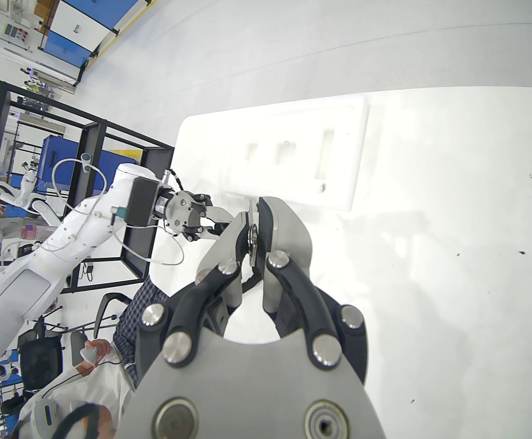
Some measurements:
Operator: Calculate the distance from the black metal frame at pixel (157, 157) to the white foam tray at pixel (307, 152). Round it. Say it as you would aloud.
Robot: one hundred one centimetres
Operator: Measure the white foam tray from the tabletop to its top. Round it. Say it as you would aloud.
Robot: three centimetres
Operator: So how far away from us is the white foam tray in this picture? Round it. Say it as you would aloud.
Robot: thirty-nine centimetres
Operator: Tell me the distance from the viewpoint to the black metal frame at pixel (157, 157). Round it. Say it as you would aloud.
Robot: one hundred eleven centimetres
